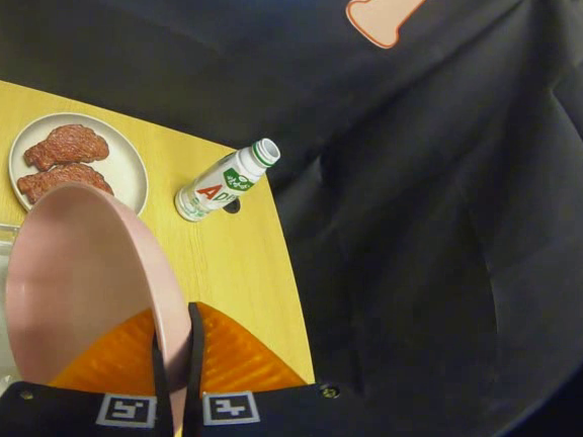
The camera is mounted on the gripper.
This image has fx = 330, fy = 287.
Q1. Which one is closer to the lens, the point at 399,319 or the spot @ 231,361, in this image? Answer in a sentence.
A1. Of the point at 399,319 and the spot @ 231,361, the camera is closer to the spot @ 231,361.

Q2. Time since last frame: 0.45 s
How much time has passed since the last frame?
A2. 0.45 s

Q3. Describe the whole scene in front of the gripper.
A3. An orange-fingered gripper is holding a pink dish over a light yellow table. A plate with two brown pieces that look like meat and an open white bottle are on the table. Dark sheeting covers the area beyond the table edge.

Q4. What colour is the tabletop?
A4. Light yellow wood colour

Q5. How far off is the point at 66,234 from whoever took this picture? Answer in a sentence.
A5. From the lens, the point at 66,234 is about 183mm away.

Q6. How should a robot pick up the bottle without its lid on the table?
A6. Grip it gently around the body and keep it upright in case there is anything inside.

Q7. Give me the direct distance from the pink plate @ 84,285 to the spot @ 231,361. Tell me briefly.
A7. Straight-line distance, the pink plate @ 84,285 to the spot @ 231,361: 142mm.

